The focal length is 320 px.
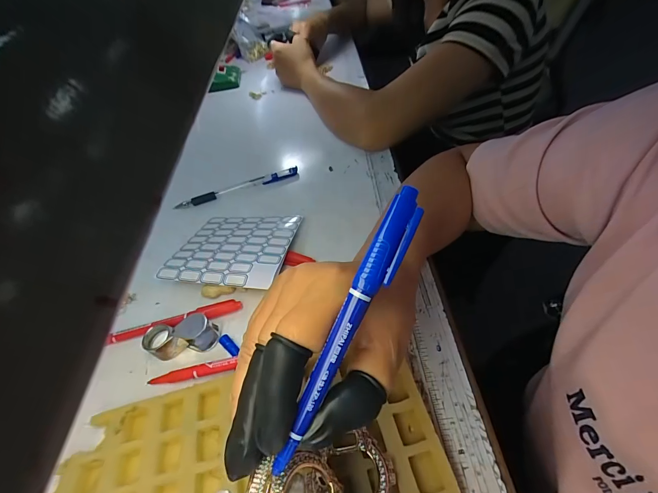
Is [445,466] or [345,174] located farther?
[345,174]

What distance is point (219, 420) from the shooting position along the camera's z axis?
225mm

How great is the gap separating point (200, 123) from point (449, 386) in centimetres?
67.9

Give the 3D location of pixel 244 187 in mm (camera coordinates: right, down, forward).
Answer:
(-110, -77, 419)

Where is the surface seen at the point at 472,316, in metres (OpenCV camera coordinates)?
(0.257, 0.126, 0.577)

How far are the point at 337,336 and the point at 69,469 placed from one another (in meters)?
0.22

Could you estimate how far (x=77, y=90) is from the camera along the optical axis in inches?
22.01

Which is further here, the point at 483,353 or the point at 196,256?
the point at 483,353

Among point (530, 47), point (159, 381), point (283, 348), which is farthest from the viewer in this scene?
point (530, 47)

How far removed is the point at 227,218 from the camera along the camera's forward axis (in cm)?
38.0

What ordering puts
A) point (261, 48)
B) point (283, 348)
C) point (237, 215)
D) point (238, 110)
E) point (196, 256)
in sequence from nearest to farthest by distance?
point (283, 348), point (196, 256), point (237, 215), point (238, 110), point (261, 48)

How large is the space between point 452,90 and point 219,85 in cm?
45.4

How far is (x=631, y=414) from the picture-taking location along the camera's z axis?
0.18 meters

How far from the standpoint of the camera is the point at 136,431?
0.22m

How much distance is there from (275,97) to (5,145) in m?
0.49

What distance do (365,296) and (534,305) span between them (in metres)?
0.54

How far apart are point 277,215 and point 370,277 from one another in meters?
0.26

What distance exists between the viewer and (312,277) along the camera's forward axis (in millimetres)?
152

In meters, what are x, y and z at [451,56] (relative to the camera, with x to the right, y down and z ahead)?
(0.162, -0.253, 0.428)

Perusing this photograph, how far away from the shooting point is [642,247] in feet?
0.62

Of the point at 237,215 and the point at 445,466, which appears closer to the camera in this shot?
the point at 445,466

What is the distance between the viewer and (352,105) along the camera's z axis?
419 millimetres

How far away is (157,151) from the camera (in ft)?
2.24
